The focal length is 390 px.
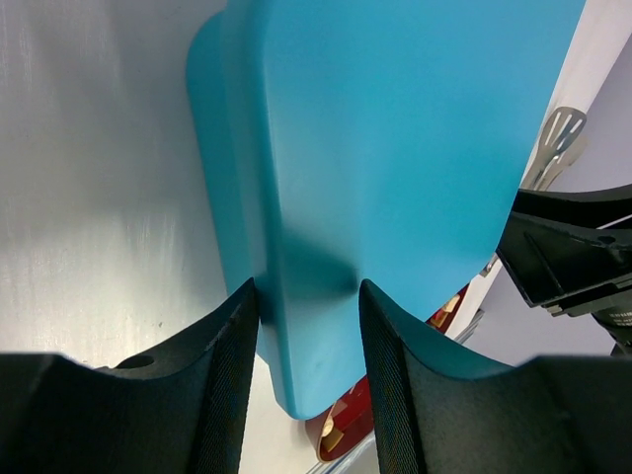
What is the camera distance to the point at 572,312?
275mm

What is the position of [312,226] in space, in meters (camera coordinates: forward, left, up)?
(0.122, 0.001, 0.004)

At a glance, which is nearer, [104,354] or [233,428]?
[233,428]

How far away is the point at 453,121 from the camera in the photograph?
0.493 feet

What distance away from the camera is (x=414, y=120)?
0.434 ft

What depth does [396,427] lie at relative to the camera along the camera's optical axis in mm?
81

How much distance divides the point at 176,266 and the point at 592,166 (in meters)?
0.911

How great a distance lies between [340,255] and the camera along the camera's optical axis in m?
0.138

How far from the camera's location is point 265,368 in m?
0.281

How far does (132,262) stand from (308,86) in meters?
0.103

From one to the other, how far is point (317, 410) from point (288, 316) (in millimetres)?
70

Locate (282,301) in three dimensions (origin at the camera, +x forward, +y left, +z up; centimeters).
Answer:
(13.1, 1.1, -2.1)

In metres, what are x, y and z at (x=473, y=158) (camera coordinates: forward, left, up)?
(0.176, -0.071, 0.037)

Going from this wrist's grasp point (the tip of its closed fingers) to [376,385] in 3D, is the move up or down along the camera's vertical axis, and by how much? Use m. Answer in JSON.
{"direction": "down", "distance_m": 0.022}

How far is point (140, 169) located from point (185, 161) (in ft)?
0.058

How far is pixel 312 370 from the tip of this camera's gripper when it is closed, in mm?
39

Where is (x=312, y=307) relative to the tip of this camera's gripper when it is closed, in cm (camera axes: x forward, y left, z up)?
(-0.7, -0.2, -0.7)

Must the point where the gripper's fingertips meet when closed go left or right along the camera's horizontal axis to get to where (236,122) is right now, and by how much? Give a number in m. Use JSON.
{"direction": "left", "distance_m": 0.018}

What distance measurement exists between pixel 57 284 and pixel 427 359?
0.424ft

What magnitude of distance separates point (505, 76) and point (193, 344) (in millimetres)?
161

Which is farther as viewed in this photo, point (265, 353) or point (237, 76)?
point (265, 353)

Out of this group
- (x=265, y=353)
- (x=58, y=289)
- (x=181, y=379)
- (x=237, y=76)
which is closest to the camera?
(x=181, y=379)

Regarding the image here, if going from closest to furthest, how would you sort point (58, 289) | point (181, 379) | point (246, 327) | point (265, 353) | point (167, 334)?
1. point (181, 379)
2. point (246, 327)
3. point (58, 289)
4. point (265, 353)
5. point (167, 334)

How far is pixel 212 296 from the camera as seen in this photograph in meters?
0.200

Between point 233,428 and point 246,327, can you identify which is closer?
point 233,428

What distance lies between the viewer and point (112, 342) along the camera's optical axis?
166 millimetres

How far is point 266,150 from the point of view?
0.100 m
